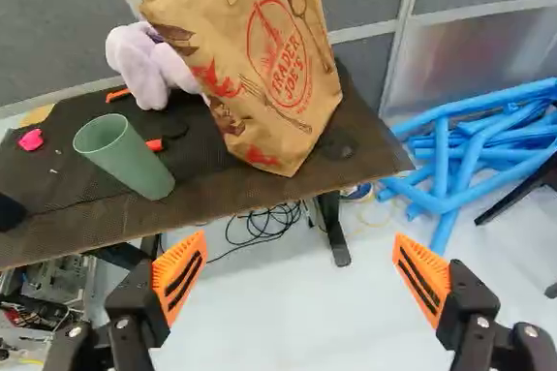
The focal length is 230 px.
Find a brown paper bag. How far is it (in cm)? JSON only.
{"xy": [243, 20], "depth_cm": 35.4}
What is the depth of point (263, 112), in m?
0.377
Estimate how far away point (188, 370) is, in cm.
83.5
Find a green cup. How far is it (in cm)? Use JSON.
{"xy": [150, 180], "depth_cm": 45.2}
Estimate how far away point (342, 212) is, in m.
1.149
